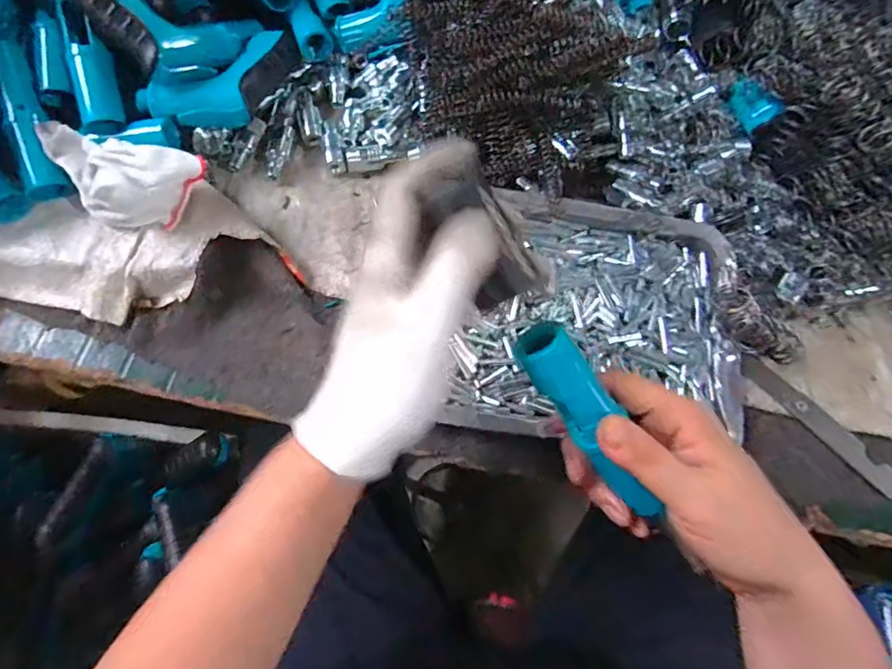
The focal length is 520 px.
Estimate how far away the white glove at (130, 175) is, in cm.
37.7
